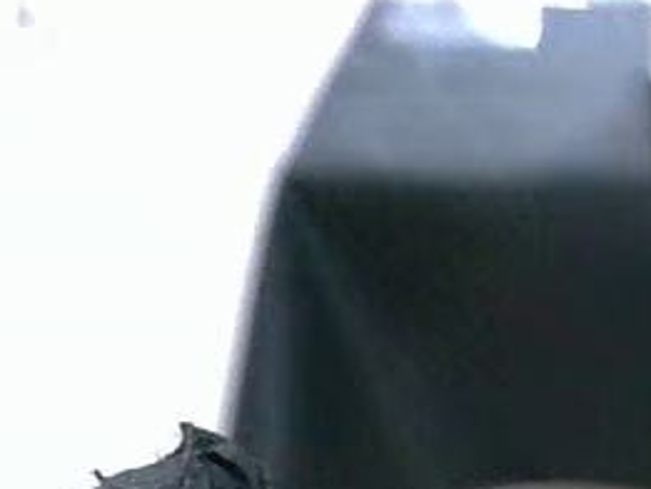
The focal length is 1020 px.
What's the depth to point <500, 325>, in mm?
Approximately 247 millimetres.
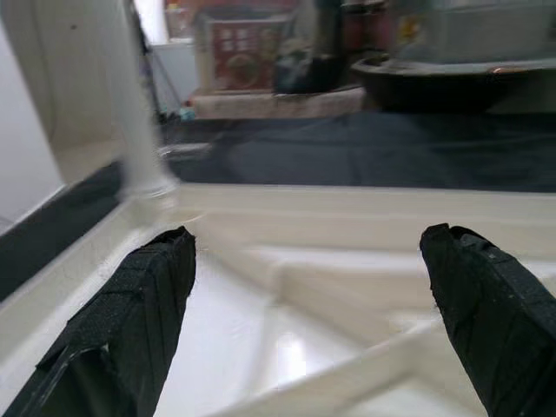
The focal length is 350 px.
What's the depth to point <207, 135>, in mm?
Approximately 557 millimetres.
